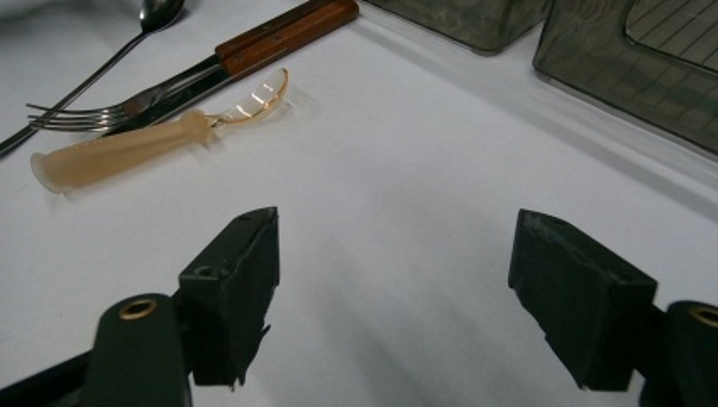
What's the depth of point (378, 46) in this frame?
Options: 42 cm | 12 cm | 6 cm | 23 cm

23 cm

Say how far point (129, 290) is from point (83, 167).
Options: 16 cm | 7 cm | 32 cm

7 cm

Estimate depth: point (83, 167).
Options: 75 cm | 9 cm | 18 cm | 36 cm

18 cm

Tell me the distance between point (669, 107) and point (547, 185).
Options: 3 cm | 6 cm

6 cm

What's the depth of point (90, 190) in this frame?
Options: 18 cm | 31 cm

18 cm

